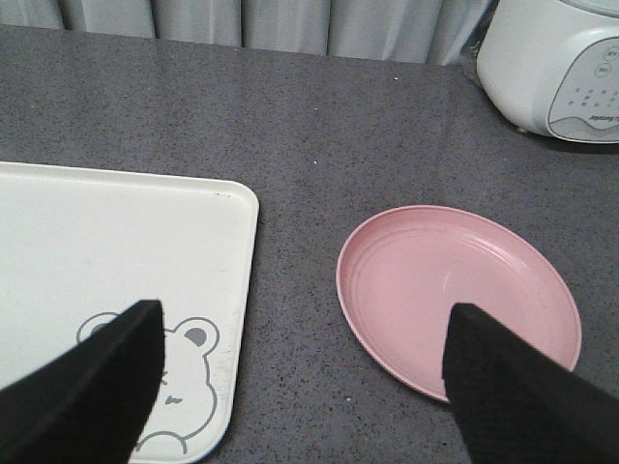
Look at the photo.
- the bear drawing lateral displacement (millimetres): 81 left
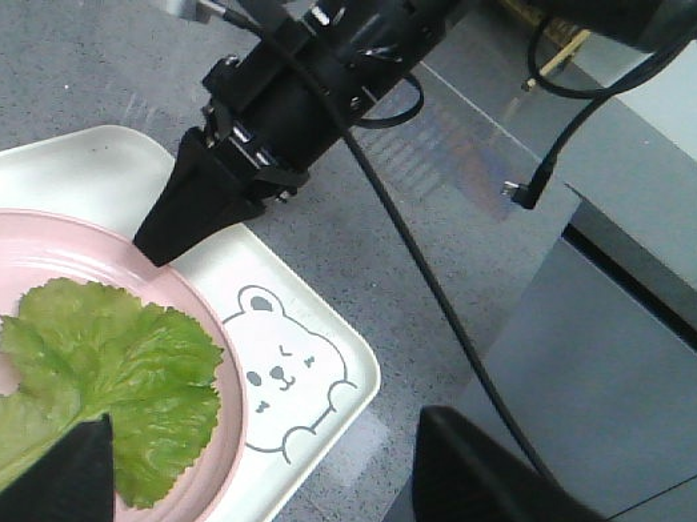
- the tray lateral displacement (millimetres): 38 right
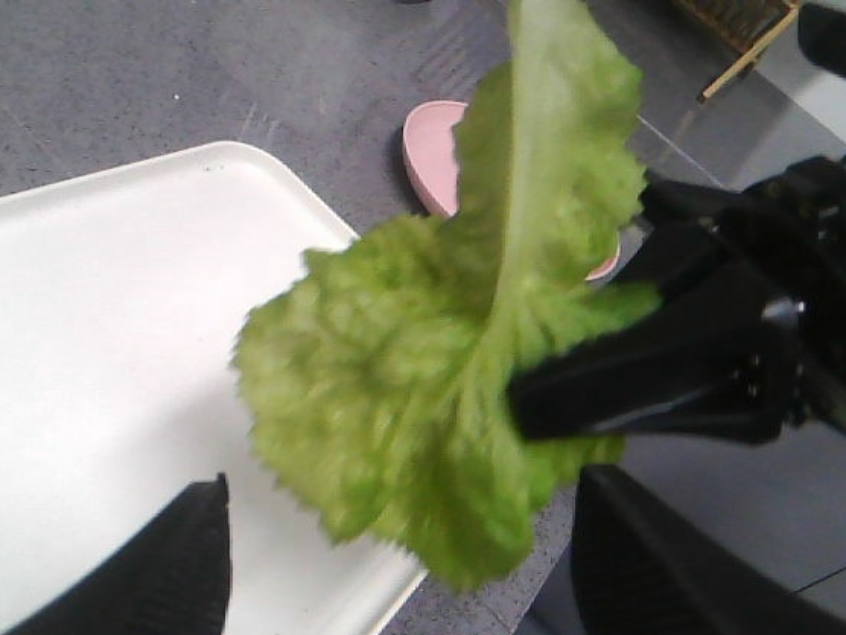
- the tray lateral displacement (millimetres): 144 left
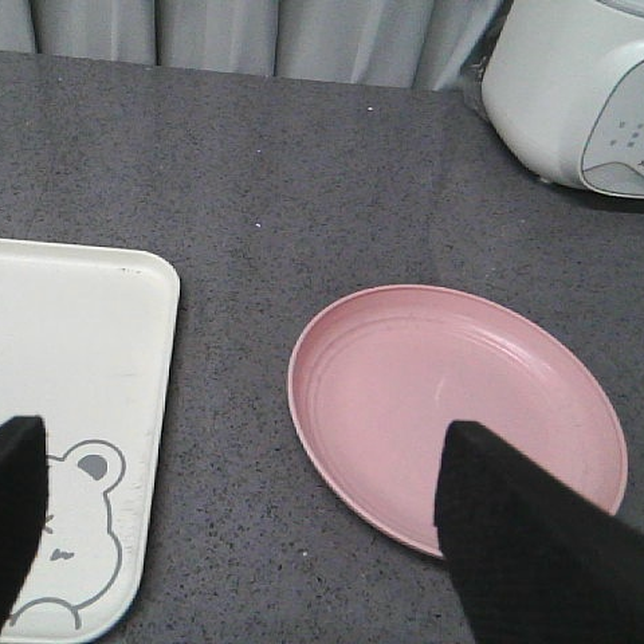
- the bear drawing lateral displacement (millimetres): 81 left
